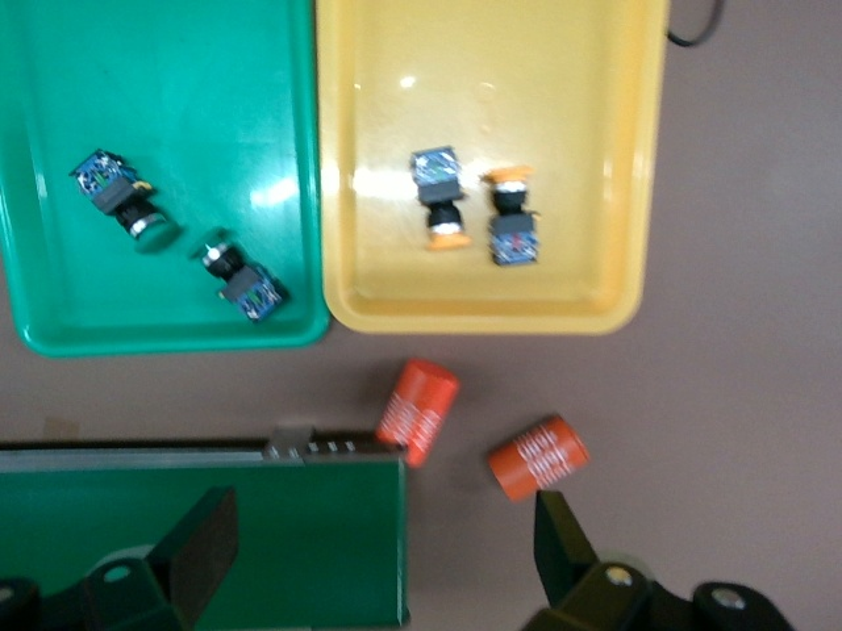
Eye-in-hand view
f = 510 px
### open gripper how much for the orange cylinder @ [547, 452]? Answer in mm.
Maybe 49 millimeters.

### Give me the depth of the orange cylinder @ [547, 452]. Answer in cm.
44.7 centimeters, roughly.

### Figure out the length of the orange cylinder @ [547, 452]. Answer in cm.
Roughly 7.9 centimeters.

